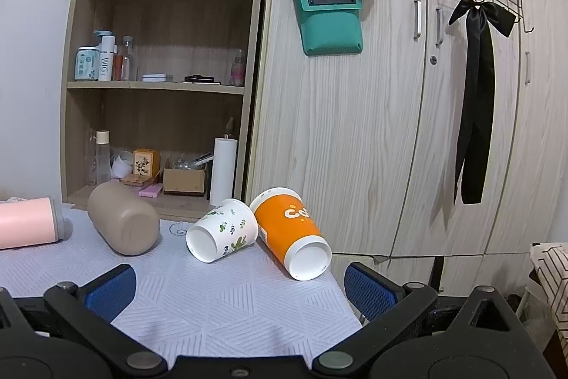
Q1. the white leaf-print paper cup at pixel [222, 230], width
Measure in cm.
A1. around 6 centimetres

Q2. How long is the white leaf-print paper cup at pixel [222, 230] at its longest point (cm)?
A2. around 10 centimetres

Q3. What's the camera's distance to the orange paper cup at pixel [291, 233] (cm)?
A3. around 41 centimetres

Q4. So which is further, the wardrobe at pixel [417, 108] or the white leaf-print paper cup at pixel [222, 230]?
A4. the wardrobe

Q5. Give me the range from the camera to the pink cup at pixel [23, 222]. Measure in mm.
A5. around 361 millimetres

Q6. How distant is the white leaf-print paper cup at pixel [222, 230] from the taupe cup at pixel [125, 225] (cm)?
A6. around 12 centimetres

